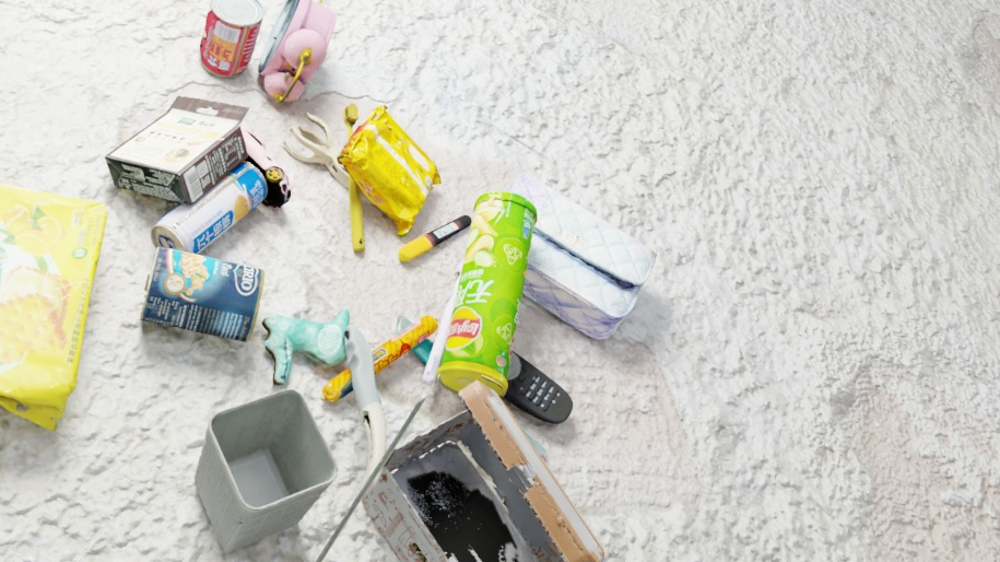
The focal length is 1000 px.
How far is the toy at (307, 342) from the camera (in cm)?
101.7
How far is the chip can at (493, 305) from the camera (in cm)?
105.7
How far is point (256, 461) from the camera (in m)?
0.820
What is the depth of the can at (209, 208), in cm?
107.4
